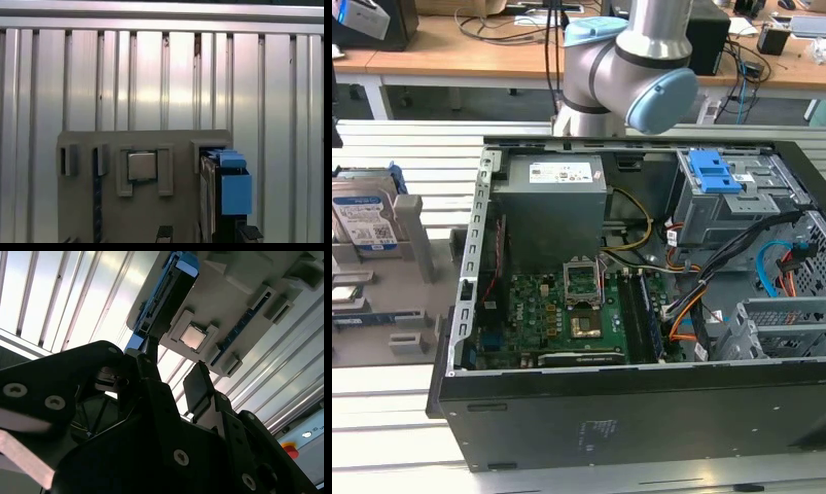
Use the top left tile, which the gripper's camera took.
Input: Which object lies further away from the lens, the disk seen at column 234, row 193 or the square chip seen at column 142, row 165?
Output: the square chip
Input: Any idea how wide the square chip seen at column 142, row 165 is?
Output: 0.033 m
